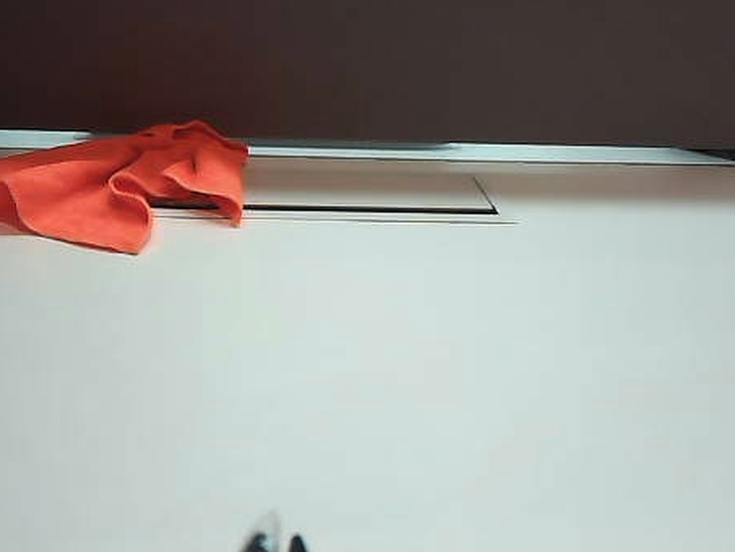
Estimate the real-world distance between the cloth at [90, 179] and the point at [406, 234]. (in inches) 10.0 in
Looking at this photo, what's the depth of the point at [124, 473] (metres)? 0.328 m
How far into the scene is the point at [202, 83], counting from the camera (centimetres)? 65.8 cm
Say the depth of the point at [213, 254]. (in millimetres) 522 mm
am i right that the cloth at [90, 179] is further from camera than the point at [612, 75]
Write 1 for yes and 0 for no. 0
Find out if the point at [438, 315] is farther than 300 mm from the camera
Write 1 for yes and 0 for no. 1
